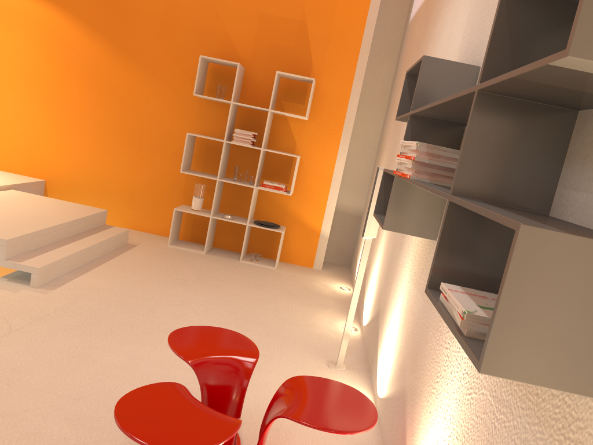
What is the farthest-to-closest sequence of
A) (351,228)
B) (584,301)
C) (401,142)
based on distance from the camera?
(351,228), (401,142), (584,301)

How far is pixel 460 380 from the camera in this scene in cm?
168

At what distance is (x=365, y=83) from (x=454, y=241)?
16.3 ft

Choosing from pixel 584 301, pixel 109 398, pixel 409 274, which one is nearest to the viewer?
pixel 584 301

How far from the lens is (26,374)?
251cm

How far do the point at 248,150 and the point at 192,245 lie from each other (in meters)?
1.22

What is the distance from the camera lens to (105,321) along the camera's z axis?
10.8 ft

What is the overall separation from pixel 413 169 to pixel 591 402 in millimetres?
1159

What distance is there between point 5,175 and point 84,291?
2745 millimetres

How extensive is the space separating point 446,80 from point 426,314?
1.03 meters

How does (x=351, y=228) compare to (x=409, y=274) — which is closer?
(x=409, y=274)

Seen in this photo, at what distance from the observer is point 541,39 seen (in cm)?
123

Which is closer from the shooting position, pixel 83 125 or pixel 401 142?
pixel 401 142

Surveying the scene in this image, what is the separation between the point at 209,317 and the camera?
3.73 meters

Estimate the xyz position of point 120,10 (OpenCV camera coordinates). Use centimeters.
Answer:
(-190, -228, 552)

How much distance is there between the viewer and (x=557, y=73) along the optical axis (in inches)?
35.8

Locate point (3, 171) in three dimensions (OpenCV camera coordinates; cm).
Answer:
(-333, -58, 583)

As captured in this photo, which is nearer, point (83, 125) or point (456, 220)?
point (456, 220)

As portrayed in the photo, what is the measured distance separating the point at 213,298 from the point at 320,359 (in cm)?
116

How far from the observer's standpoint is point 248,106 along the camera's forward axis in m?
5.27

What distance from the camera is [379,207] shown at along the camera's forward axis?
111 inches

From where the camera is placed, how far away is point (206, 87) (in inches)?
220

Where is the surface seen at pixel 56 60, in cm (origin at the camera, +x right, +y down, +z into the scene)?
(-264, -178, 564)
